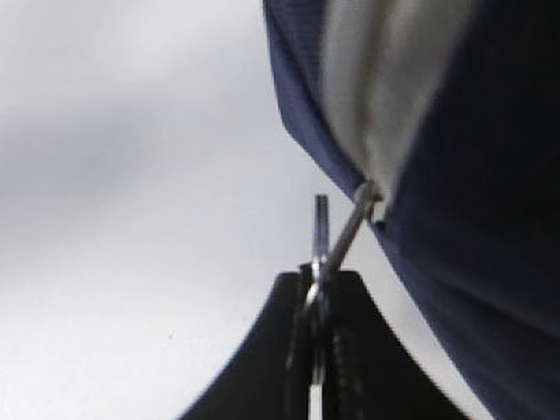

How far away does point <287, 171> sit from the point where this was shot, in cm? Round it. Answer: 23
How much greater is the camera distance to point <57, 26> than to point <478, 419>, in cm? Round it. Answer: 9
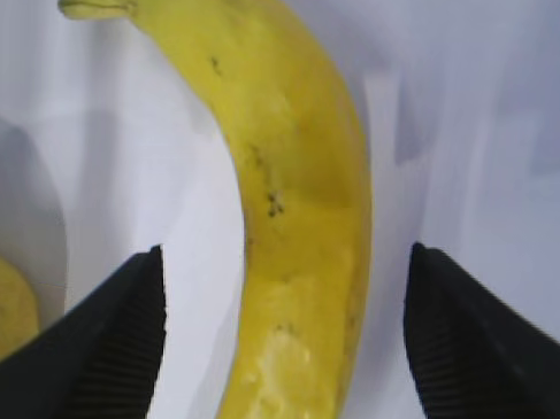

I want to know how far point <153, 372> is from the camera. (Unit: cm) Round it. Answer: 11
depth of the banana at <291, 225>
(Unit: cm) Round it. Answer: 13
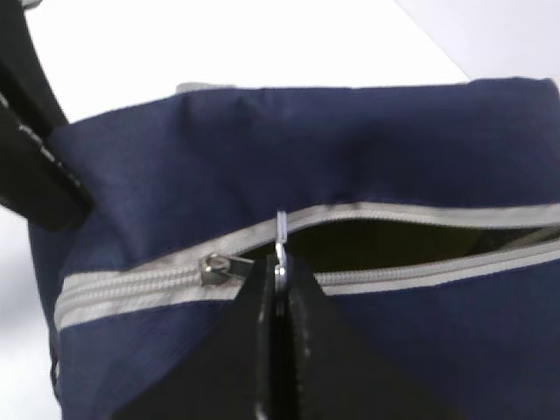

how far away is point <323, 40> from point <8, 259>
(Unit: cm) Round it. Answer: 38
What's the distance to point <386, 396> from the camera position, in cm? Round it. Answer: 6
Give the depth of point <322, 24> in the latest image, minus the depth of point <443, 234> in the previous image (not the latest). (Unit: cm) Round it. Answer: 33
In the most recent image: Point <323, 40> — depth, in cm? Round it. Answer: 49
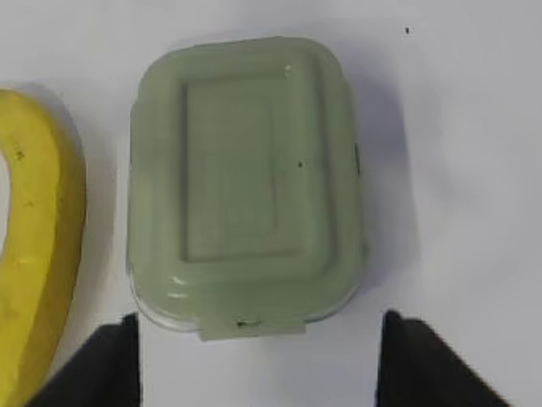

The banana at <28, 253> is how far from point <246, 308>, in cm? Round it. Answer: 11
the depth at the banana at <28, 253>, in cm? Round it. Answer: 38
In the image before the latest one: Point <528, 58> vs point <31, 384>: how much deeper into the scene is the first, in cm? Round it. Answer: 14
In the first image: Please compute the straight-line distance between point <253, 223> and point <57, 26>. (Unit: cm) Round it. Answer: 13
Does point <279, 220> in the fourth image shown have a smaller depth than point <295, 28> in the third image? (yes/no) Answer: Yes
